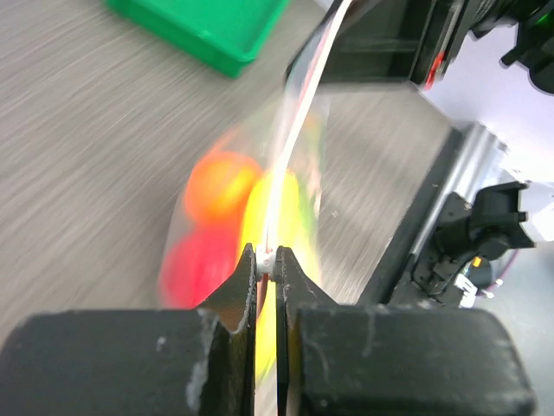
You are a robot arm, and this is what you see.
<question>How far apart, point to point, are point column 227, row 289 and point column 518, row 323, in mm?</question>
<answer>642 mm</answer>
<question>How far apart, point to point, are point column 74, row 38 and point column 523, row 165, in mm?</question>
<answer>840 mm</answer>
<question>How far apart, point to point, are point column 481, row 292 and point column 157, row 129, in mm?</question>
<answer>560 mm</answer>
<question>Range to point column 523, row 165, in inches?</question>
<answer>27.7 in</answer>
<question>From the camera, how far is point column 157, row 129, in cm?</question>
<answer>45.7 cm</answer>
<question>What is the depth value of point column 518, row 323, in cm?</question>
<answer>55.8 cm</answer>
